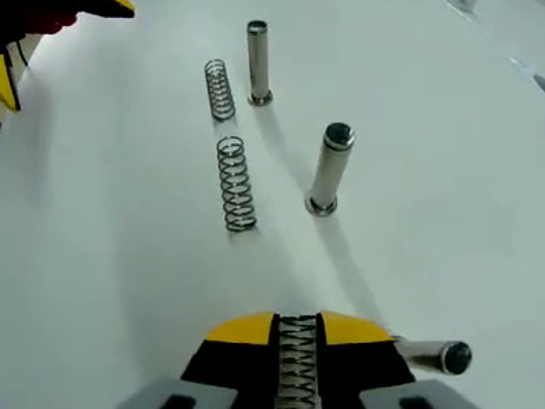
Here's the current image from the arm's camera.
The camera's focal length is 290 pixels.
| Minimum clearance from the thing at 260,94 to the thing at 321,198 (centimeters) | 7.4 |
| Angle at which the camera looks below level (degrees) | 65 |
